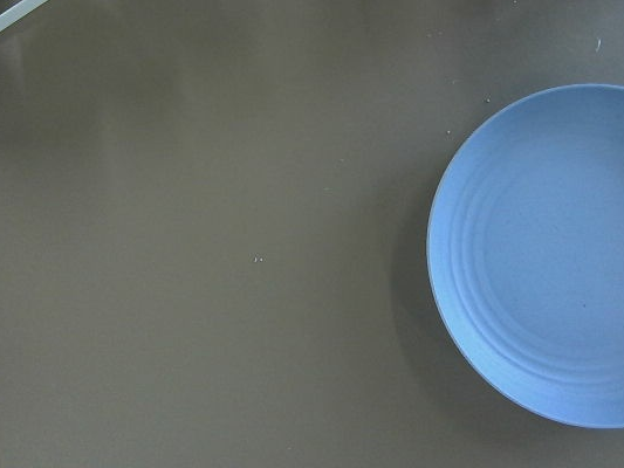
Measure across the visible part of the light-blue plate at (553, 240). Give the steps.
Physical span ≈ 21.9 cm
Edge pixels: (553, 89), (553, 418)
Span in the image = 418 − 89 = 329 px
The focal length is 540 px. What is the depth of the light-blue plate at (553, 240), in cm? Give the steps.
Depth = focal length × physical span / span in the image = 540 × 21.9 / 329 = 35.9 cm
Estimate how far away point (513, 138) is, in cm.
38.6
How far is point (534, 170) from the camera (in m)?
0.390
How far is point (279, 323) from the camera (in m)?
0.385
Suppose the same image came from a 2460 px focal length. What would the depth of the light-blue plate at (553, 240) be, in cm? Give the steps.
Depth = focal length × physical span / span in the image = 2460 × 21.9 / 329 = 163.8 cm
